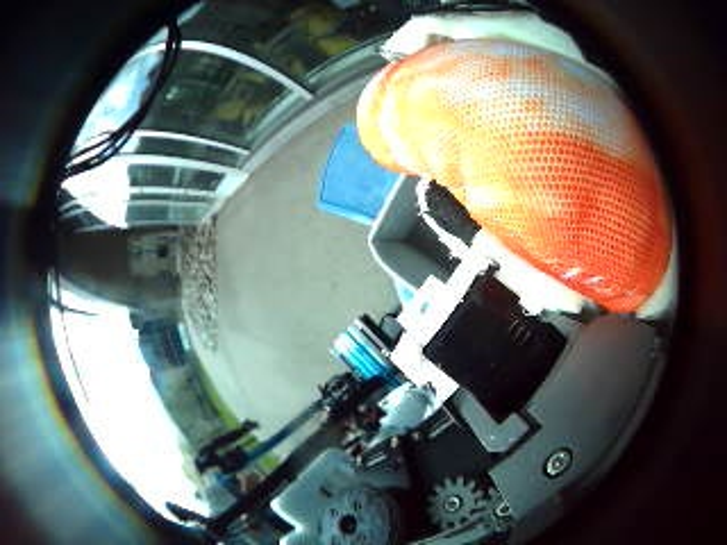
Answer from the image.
- Point x=214, y=212 or point x=357, y=182, farther from camera?
- Point x=214, y=212
- What's the difference between how far point x=298, y=151 is and how far point x=360, y=230 is from the camera?
- Roughly 0.26 metres
- Say whether point x=323, y=355 is located less than 1 metre from the camera that shot this.
- No
- Estimate the camera's range to point x=319, y=162.
- Roughly 1.44 metres
- Find the distance between point x=244, y=141 and the camera.
- Roughly 1.54 metres
